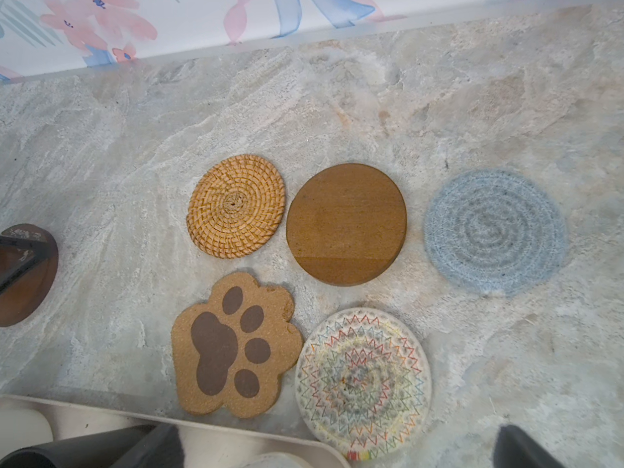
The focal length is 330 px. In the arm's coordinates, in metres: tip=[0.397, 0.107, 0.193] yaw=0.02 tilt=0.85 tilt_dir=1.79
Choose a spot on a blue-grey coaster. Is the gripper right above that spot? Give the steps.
Blue-grey coaster: at (495, 233)
Spot straight below the gripper: (384, 408)
Error right in the image ≈ 0.096 m
Error up in the image ≈ 0.123 m
Image right, in the arm's axes = (cos(yaw), sin(yaw)) = (cos(0.02), sin(0.02)) = (1.000, 0.020)
Image up, in the arm's axes = (-sin(yaw), cos(yaw)) = (-0.020, 1.000)
Move = error right · image right + error up · image up = 0.096 · (1.000, 0.020) + 0.123 · (-0.020, 1.000) = (0.094, 0.125) m
Target = tip + move = (0.397, 0.107) + (0.094, 0.125) = (0.491, 0.232) m
Distance to move = √(0.094² + 0.125²) = 0.156 m
Lined up (within 0.02 m)? 0.156 ≥ 0.02, so no
